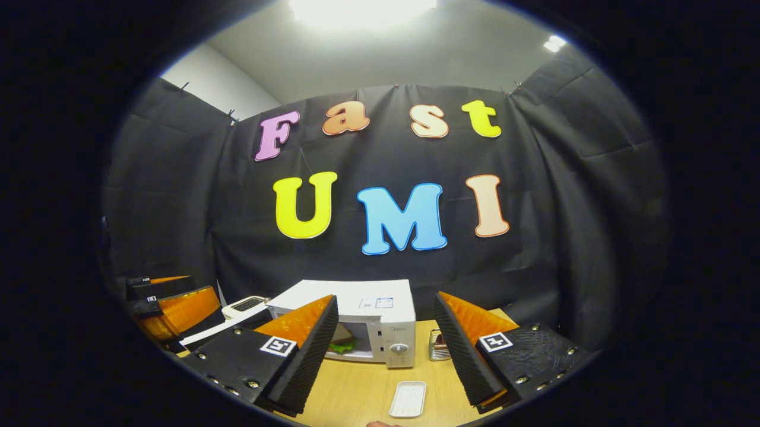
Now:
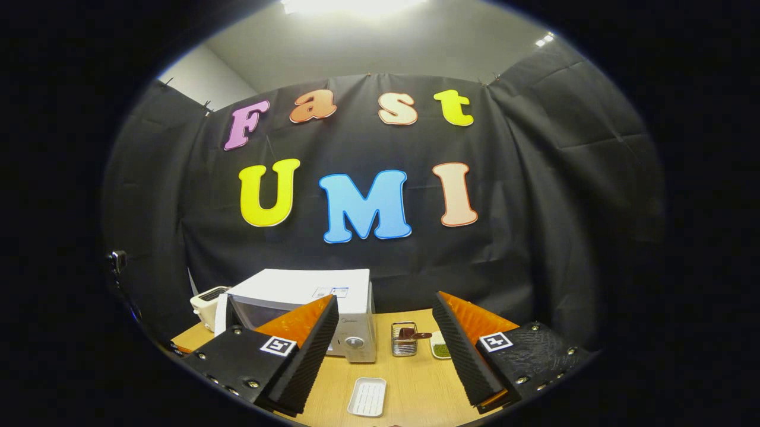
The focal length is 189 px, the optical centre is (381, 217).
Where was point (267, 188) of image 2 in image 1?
[304, 200]
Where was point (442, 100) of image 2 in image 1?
[469, 111]
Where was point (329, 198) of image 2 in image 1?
[367, 211]
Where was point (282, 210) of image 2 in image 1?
[320, 222]
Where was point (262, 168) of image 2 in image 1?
[298, 181]
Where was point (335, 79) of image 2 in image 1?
[364, 90]
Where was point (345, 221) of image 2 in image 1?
[383, 233]
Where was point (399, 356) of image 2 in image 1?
[436, 360]
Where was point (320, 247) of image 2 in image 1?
[358, 258]
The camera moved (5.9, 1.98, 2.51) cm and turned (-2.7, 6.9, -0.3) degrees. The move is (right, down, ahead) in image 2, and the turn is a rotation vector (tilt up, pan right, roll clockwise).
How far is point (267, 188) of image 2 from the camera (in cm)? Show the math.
In image 1: (304, 200)
Lens distortion: too large to triangulate
Depth by eye ≈ 67.0 cm
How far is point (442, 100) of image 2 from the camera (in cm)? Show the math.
In image 1: (469, 111)
Lens distortion: too large to triangulate
Depth by eye ≈ 76.6 cm
